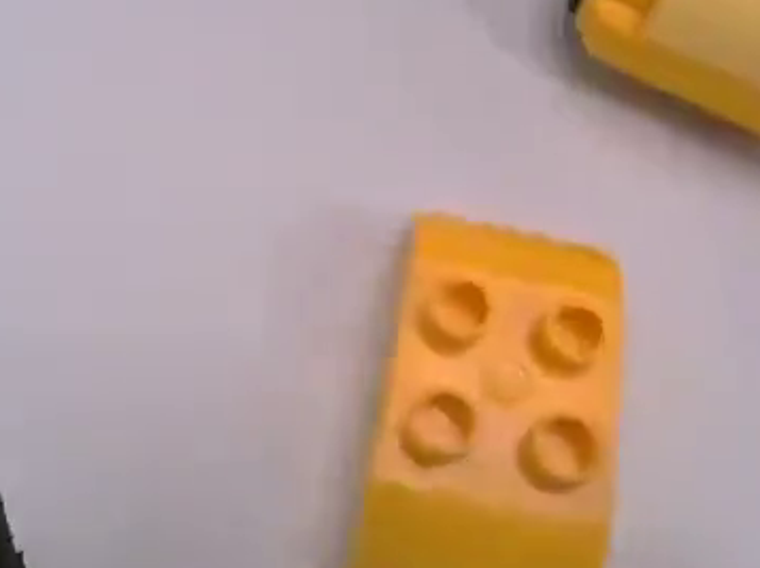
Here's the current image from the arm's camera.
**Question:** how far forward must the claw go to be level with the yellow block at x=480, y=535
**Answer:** 0.8 cm

